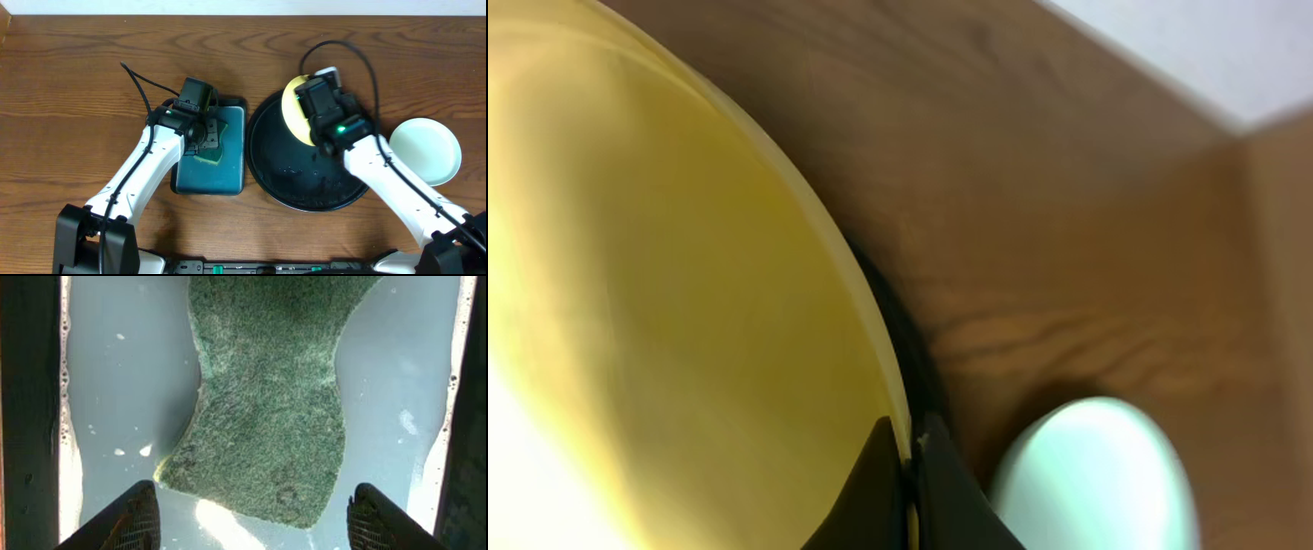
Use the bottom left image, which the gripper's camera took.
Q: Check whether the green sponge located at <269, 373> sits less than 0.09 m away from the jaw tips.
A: yes
